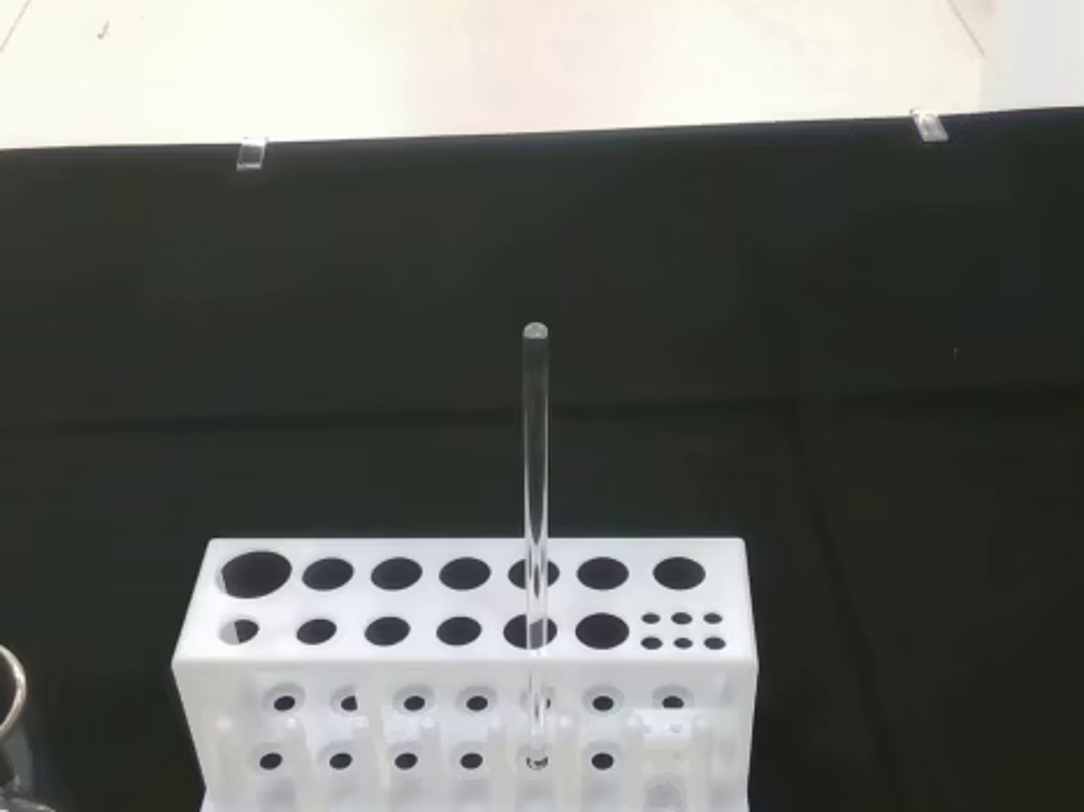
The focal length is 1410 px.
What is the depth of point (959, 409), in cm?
81.1
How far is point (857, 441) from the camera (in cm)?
79.0
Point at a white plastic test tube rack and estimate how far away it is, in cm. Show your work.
Position in the image: (353, 673)
Edges: (182, 700), (753, 700)
Size in pixels = 753 - 182 = 571 px
Actual size ≈ 22.7 cm
Distance from the camera = focal length * actual size / size in pixels = 1410 * 22.7 / 571 = 56.1 cm
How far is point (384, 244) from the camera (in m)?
0.951
